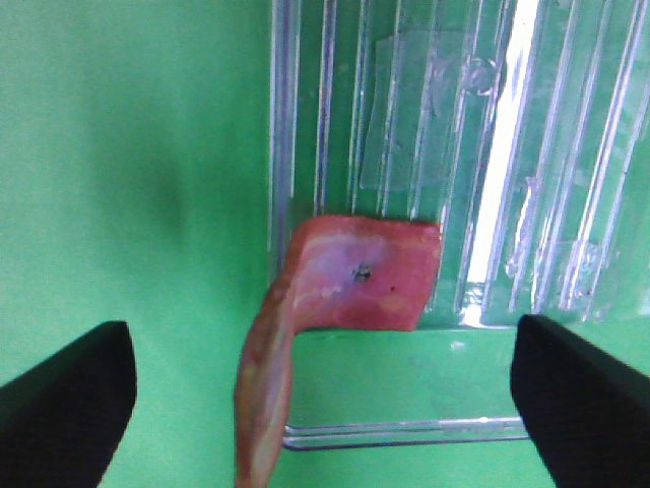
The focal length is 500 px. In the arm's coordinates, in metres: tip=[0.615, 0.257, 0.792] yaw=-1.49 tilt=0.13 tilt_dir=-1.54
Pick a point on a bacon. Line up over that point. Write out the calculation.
Bacon: pixel (356, 285)
Going straight down, the gripper lands at: (301, 264)
Offset right in the picture: about 0.020 m
Offset up in the picture: about -0.012 m
Picture right, in the arm's axes = (cos(yaw), sin(yaw)) = (cos(-1.49), sin(-1.49)) = (0.081, -0.997)
Picture up, in the arm's axes = (-sin(yaw), cos(yaw)) = (0.997, 0.081)
Move = offset right * picture right + offset up * picture up = 0.020 * (0.081, -0.997) + (-0.012) * (0.997, 0.081) = (-0.010, -0.021) m
New position = tip + move = (0.615, 0.257) + (-0.010, -0.021) = (0.605, 0.236) m
Length of the move = sqrt((-0.010)^2 + (-0.021)^2) = 0.023 m
Lined up before moving (within 0.02 m)? 0.023 >= 0.02, so no
